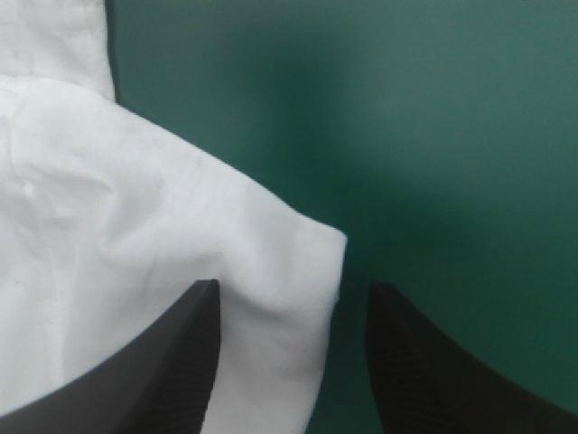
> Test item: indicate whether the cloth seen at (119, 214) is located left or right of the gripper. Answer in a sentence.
That's left.
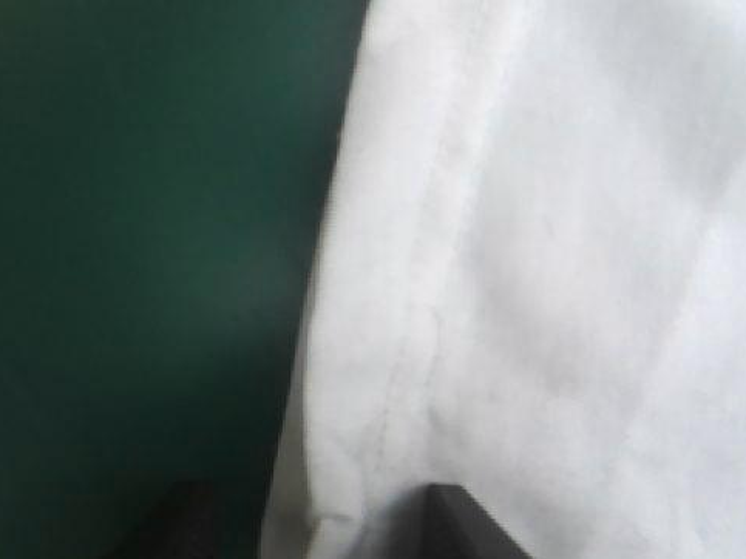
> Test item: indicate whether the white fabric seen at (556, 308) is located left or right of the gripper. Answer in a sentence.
That's right.
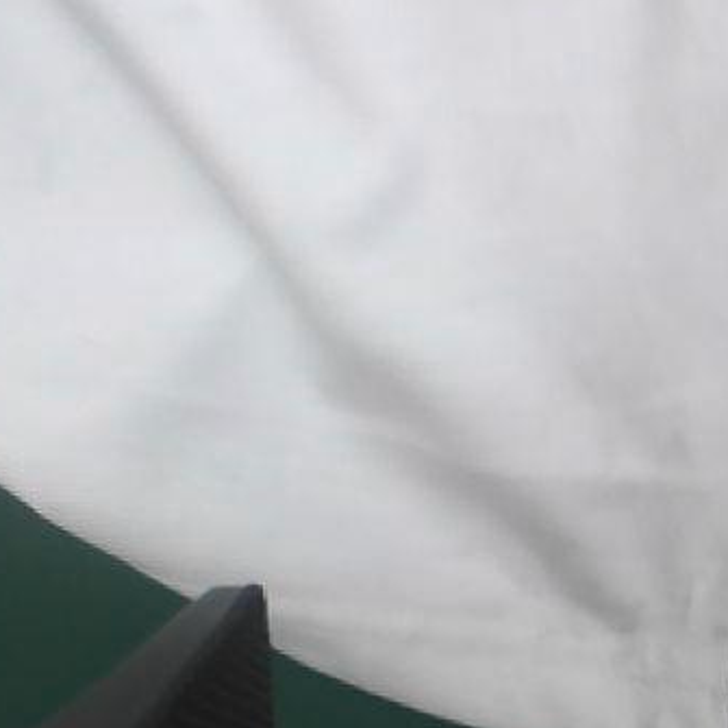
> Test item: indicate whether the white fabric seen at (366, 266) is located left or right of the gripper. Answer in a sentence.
That's left.
